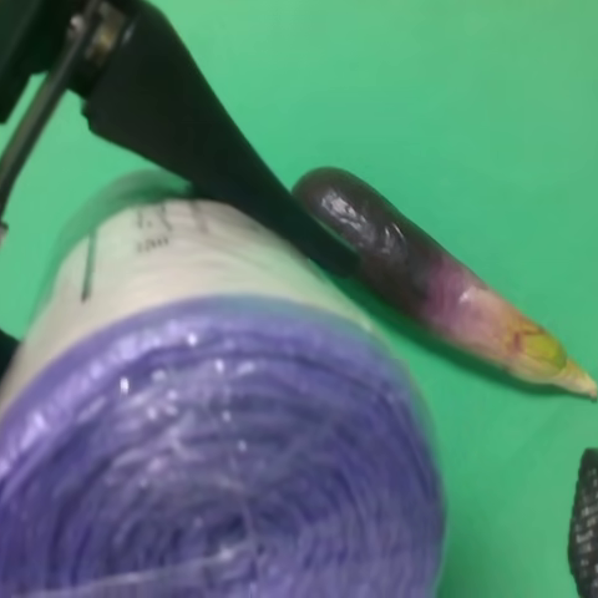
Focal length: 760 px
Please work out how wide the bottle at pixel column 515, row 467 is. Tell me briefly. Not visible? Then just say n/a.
n/a
Give the pixel coordinates of a dark purple eggplant. Not visible? Then just say n/a.
column 412, row 256
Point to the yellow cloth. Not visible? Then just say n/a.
n/a
